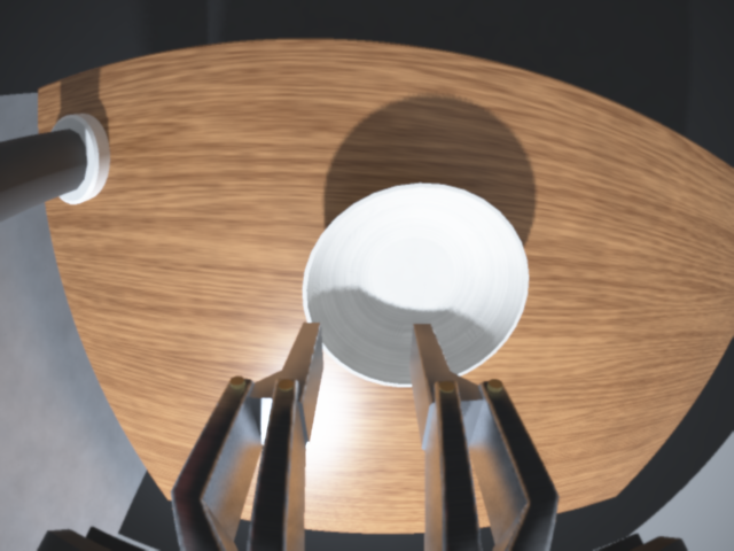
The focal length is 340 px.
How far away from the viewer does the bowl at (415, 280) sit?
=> Approximately 290 millimetres.
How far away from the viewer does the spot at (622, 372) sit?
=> Approximately 355 millimetres.
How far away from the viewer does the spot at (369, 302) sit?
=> Approximately 299 millimetres.
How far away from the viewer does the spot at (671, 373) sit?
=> Approximately 367 millimetres.
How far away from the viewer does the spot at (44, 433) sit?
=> Approximately 298 millimetres.
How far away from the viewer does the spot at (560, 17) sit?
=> Approximately 679 millimetres.
